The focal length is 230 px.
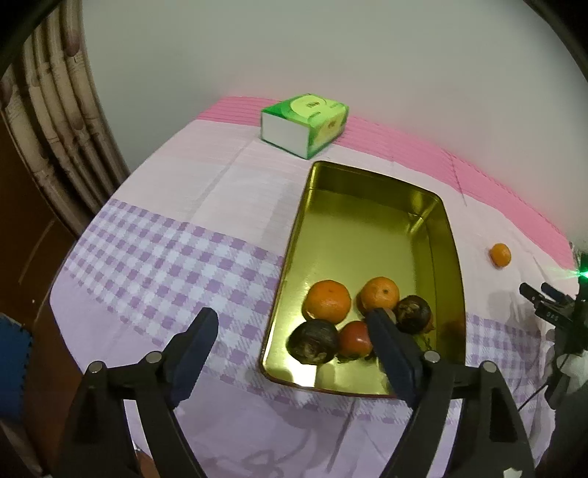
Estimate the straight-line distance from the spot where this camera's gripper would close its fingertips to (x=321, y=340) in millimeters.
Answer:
48

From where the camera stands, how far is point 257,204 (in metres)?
0.270

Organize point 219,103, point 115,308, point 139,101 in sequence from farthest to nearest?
point 139,101, point 219,103, point 115,308

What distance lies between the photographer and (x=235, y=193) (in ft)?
0.914

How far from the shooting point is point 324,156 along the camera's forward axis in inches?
13.34

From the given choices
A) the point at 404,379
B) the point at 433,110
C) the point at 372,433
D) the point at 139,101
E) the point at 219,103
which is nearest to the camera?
the point at 404,379

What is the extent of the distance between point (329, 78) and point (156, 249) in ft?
1.510

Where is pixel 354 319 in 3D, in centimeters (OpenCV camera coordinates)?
(5.9, 6.4, 20.3)

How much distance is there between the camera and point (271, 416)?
0.154 metres

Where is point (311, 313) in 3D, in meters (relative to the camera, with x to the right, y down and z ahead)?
(0.016, 0.052, 0.185)

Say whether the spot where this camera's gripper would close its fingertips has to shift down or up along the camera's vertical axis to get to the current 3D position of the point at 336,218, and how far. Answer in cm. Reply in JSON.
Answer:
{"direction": "up", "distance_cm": 7.4}

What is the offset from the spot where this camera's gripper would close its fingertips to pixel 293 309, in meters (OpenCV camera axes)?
(0.000, 0.018, 0.075)

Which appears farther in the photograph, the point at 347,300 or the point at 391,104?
the point at 391,104

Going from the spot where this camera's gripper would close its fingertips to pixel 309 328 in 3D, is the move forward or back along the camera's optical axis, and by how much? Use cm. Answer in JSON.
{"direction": "forward", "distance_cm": 3.4}

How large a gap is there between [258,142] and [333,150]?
0.126 meters

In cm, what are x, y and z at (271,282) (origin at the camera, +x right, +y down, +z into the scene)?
(-2.1, 3.1, 22.1)

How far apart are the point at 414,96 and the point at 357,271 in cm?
40.3

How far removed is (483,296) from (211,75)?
0.720 metres

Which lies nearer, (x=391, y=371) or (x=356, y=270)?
(x=391, y=371)

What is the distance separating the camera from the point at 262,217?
260 millimetres

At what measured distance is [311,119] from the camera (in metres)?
0.286

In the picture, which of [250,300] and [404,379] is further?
[250,300]

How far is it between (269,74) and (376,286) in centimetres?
49.8

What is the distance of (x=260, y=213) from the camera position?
0.861 feet

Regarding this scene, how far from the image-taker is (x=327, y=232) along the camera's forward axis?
25.2 cm

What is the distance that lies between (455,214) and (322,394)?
0.328m

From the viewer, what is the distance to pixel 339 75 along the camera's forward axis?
1.186 feet
